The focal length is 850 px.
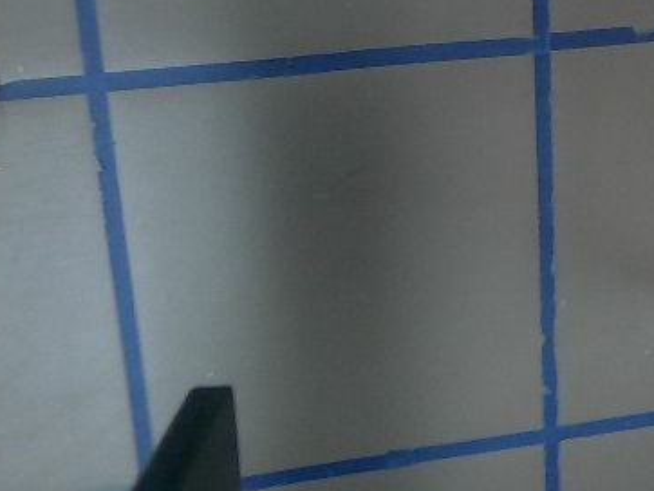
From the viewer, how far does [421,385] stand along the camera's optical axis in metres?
0.505

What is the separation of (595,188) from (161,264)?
250 millimetres

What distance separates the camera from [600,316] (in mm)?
499

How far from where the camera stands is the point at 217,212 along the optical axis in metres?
0.473

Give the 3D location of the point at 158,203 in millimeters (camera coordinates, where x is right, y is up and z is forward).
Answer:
(-90, 23, 470)

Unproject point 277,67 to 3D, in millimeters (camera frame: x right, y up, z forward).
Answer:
(-26, 95, 454)

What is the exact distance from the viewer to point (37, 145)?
460 millimetres

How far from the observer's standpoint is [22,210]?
1.536 ft

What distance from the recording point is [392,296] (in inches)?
19.30

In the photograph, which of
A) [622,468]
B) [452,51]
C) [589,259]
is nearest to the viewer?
[452,51]

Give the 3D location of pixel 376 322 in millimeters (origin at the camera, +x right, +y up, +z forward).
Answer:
(29, -44, 494)

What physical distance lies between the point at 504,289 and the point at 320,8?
7.58 inches

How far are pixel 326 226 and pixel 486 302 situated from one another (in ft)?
0.346

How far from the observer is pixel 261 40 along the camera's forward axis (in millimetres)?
450

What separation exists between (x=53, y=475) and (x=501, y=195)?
0.984ft

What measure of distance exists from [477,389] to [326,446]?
0.096 m

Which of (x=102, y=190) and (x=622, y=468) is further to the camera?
(x=622, y=468)

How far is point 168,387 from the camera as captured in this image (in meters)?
0.497

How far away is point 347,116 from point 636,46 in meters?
0.169

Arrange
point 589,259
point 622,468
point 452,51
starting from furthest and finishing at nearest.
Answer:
point 622,468 → point 589,259 → point 452,51

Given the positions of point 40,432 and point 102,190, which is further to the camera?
point 40,432

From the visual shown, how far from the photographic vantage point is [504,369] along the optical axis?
1.656 ft
